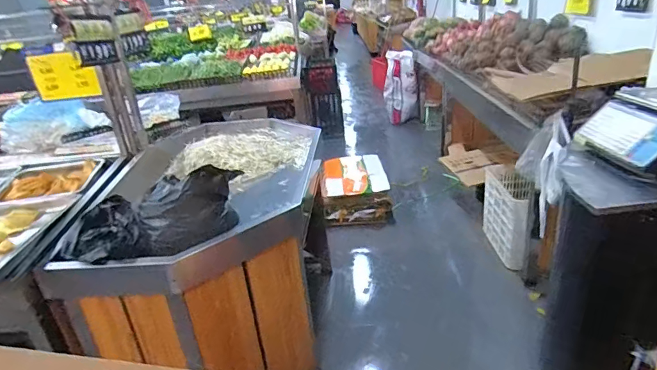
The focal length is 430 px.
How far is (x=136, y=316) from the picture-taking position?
1300mm

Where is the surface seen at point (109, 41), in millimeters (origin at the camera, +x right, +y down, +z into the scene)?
(-827, -544, 1637)

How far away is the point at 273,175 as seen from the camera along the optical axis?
1.83m

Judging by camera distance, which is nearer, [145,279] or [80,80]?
[145,279]

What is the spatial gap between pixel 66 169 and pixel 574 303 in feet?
6.51

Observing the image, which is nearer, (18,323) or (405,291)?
(18,323)

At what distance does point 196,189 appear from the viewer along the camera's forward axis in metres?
1.26

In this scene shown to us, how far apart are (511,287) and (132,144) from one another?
2.17 meters

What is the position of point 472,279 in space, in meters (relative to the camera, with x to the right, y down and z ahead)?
(0.898, 0.588, 2.694)

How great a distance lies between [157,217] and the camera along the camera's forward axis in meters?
1.25

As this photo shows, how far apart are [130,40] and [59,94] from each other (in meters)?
0.37

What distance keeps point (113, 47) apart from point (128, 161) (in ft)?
1.48

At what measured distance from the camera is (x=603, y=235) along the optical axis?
1.37 meters

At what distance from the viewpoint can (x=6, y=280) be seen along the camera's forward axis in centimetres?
118.9

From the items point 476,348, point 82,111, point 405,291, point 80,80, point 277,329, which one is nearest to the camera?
point 277,329

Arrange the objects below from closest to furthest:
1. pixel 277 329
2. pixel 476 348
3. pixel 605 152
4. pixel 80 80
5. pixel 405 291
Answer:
pixel 605 152 → pixel 277 329 → pixel 80 80 → pixel 476 348 → pixel 405 291

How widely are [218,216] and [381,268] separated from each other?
167.4cm

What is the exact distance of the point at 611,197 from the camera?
4.632 feet

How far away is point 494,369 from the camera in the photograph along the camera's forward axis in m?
1.91

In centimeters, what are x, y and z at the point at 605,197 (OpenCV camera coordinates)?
(91.9, 4.1, 143.7)

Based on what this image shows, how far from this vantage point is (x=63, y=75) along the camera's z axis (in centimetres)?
174.3

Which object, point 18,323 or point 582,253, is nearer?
point 18,323

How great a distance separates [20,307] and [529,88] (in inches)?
90.56
